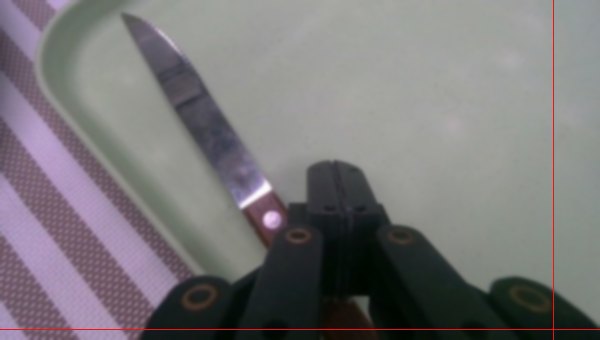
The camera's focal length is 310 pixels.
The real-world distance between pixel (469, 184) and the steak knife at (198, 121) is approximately 10.8 centimeters.
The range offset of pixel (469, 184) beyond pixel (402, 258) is 5.4 centimeters.
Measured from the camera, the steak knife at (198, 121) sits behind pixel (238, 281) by 5.6 centimeters.
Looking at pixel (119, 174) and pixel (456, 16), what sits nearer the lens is pixel (119, 174).
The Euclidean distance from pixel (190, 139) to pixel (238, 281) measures 7.2 centimeters.
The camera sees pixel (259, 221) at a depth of 9.7 centimeters.
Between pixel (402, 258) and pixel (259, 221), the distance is 4.7 centimeters.
